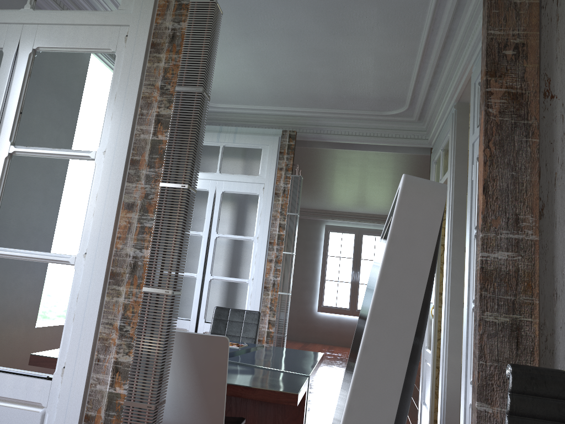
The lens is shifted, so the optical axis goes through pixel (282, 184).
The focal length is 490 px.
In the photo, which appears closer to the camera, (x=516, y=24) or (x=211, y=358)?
(x=516, y=24)

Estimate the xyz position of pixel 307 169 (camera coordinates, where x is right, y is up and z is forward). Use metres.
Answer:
(0.39, 0.24, 7.72)

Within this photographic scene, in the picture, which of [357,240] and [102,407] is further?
[357,240]

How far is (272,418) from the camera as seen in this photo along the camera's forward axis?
2770 millimetres

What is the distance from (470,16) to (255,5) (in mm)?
1410

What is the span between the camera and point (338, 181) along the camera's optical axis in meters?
8.32

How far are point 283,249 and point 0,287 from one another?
10.4 feet

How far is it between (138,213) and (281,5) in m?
2.00

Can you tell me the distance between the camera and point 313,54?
3937mm

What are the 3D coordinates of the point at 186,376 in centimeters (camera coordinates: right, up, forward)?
(-41, -83, 211)

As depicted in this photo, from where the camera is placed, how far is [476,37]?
10.1 ft

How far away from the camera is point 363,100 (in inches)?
187

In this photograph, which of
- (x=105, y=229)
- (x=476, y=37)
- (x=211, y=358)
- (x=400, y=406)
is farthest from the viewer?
(x=476, y=37)

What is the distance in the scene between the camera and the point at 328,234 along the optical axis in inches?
446

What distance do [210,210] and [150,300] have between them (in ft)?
11.0

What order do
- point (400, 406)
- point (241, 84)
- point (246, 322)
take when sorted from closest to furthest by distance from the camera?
point (400, 406) < point (246, 322) < point (241, 84)

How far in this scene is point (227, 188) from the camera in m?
5.17

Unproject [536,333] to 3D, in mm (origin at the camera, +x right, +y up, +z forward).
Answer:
(785, -461, 1513)

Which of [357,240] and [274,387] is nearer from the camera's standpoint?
[274,387]

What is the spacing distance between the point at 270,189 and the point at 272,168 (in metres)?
0.22

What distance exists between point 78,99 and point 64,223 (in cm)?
54

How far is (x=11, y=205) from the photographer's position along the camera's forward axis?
2036 millimetres

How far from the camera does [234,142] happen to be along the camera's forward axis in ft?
17.3
